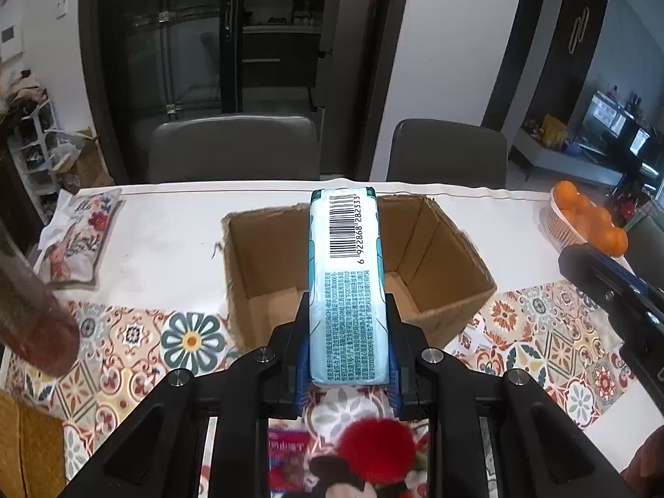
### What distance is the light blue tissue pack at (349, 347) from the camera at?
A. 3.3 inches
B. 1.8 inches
A

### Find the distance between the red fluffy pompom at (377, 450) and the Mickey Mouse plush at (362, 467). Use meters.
0.023 meters

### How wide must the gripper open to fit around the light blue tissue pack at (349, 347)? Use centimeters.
2.5 centimeters

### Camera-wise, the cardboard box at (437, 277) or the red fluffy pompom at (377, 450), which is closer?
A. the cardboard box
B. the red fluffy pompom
B

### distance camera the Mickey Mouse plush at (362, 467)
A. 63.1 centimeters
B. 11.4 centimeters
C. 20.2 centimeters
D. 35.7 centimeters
C

